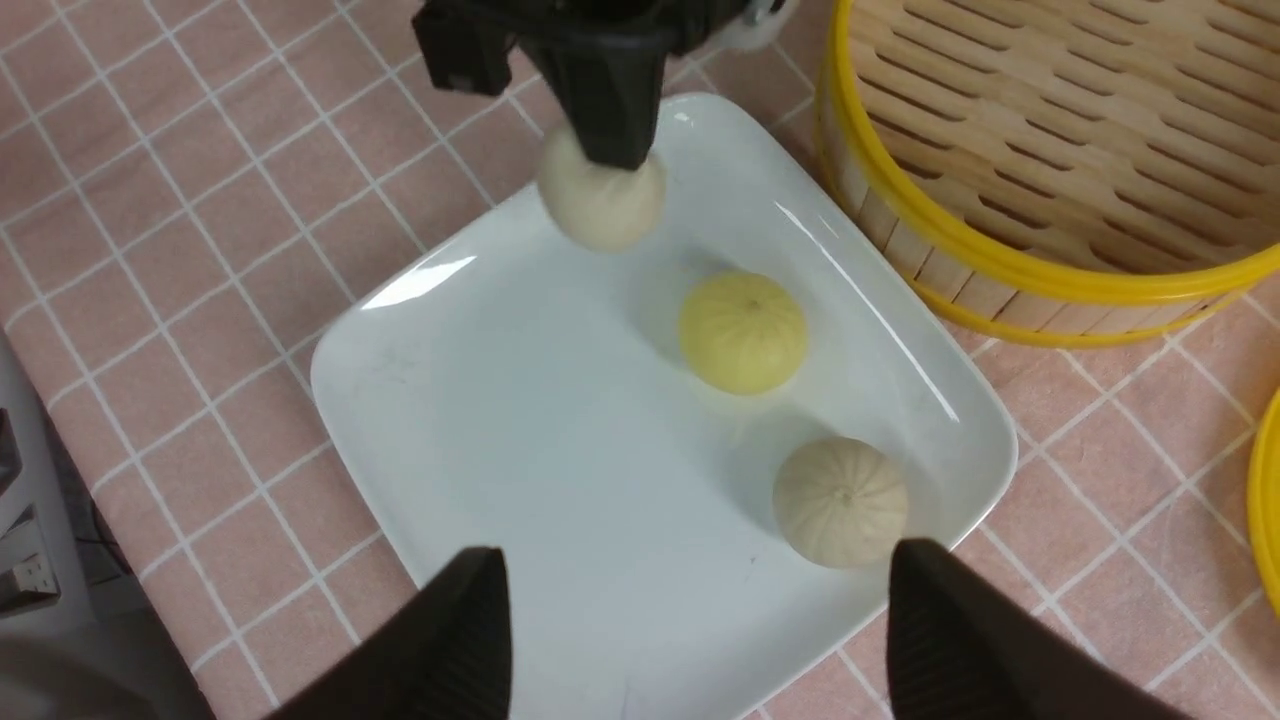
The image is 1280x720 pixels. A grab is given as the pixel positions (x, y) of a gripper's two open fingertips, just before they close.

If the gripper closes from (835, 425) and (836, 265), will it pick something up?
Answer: No

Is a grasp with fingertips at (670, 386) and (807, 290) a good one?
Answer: Yes

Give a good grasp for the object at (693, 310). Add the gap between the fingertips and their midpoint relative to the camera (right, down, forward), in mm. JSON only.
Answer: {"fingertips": [[657, 341], [829, 340]], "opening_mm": 77, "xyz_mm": [37, -16, 408]}

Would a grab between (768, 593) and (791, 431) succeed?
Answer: No

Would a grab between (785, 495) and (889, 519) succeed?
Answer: No

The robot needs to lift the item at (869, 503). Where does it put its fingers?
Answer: [[758, 458], [915, 555]]

